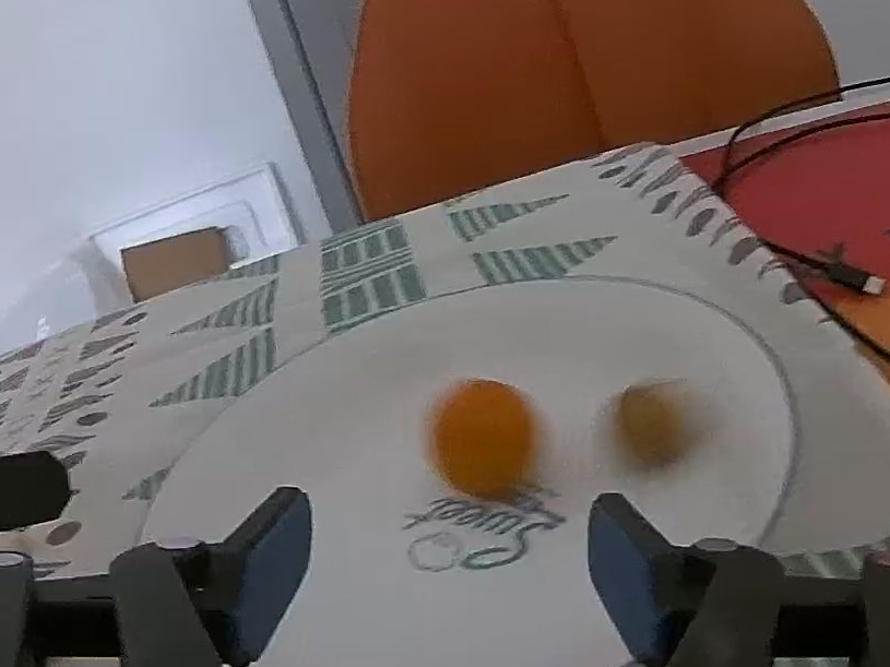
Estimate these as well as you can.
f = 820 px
Prompt: Relative to the photo, should the small orange fruit at column 485, row 426 be pushed down or up so it arrives at the white plate at column 436, row 612?
A) down
B) up
Response: A)

Prompt: Does the small orange fruit at column 485, row 426 stay within the width that fits between gripper fingers opened to 5.4 cm?
A) Yes
B) No
Response: A)

